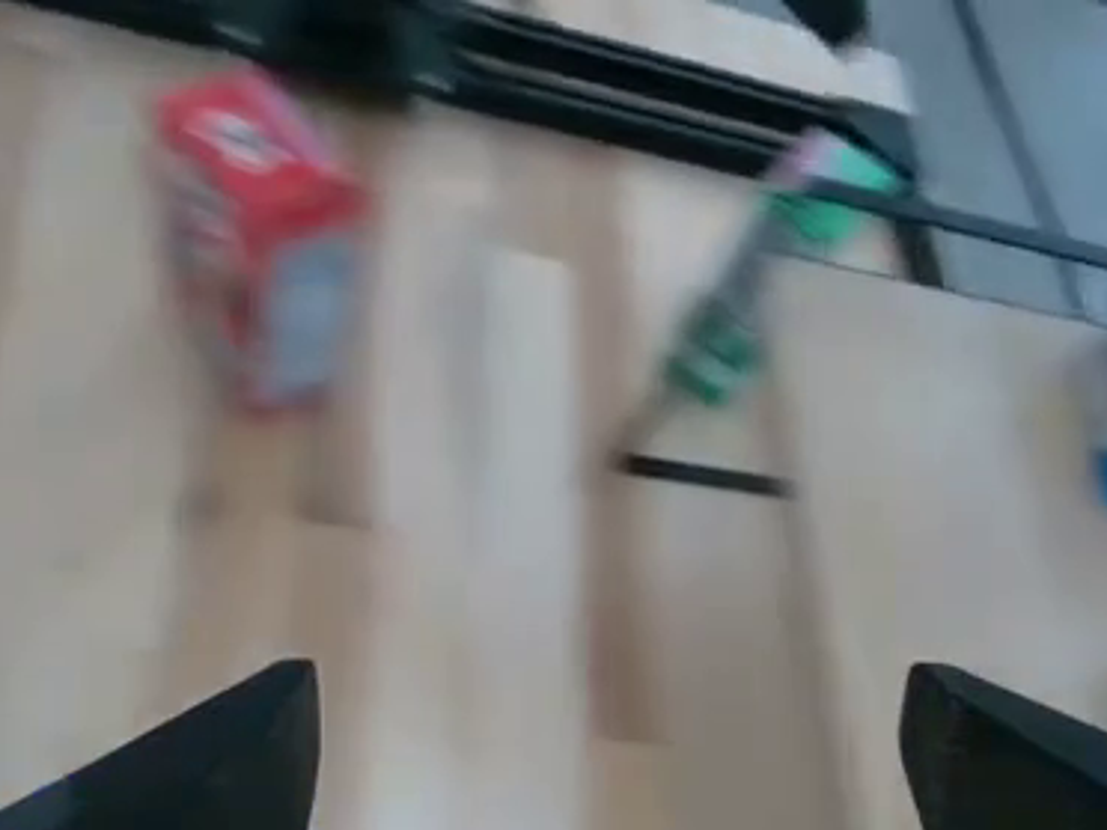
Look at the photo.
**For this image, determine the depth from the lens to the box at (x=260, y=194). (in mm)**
333 mm

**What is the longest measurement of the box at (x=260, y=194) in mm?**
136 mm

